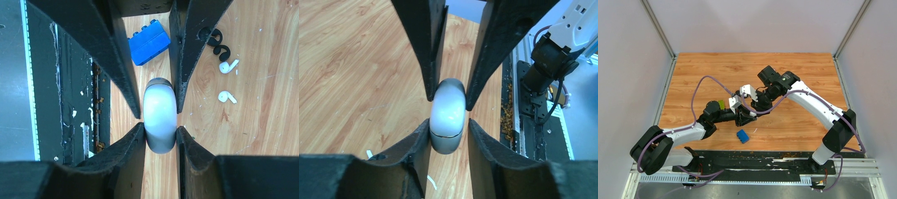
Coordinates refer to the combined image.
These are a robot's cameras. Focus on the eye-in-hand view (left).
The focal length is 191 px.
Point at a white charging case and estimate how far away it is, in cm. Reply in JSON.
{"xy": [159, 104], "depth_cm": 12.1}
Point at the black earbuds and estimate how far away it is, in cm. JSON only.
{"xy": [224, 55], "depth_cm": 28.9}
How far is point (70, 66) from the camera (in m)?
0.338
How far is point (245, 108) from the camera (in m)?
0.314
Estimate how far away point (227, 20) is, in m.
0.289
